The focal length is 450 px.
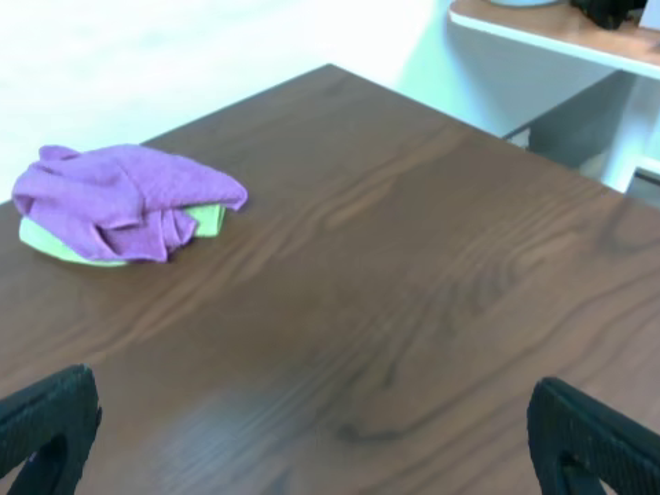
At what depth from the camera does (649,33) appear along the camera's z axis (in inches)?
29.95

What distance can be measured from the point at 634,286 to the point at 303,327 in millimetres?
301

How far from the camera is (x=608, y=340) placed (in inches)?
14.76

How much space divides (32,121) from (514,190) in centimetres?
62.4

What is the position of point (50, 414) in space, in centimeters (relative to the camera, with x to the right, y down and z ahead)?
(-5.0, 3.0, 7.7)

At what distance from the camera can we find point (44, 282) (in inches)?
18.58

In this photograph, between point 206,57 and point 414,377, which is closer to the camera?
point 414,377

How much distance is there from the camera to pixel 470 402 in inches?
13.65

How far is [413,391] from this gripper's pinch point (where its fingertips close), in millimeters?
282

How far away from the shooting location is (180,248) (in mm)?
493

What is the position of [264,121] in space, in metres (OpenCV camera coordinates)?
(-0.101, -0.192, 0.678)

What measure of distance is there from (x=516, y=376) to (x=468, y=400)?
0.149 ft

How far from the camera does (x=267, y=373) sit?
1.234 ft

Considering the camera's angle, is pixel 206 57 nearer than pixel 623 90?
Yes

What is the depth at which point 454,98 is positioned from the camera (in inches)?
43.86

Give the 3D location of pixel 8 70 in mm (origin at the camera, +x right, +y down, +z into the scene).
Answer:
(-404, -222, 537)

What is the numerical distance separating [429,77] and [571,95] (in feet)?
2.589

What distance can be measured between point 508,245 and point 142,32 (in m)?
0.554

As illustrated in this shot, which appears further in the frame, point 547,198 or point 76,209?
point 547,198

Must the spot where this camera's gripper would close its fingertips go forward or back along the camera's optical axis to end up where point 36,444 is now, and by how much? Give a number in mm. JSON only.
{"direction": "back", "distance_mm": 21}

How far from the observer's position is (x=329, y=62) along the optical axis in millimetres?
827

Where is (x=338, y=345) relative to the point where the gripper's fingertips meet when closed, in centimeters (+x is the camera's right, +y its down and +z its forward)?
(1.2, 5.1, 29.6)

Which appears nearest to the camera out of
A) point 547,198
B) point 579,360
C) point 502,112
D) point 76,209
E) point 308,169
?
point 579,360

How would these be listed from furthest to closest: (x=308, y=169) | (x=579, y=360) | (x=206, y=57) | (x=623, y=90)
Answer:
1. (x=623, y=90)
2. (x=206, y=57)
3. (x=308, y=169)
4. (x=579, y=360)

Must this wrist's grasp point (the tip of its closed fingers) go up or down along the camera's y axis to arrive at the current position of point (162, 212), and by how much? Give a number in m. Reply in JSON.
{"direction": "up", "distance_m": 0.072}

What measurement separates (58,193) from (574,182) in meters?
0.550

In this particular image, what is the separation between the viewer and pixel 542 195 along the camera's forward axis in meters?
0.508
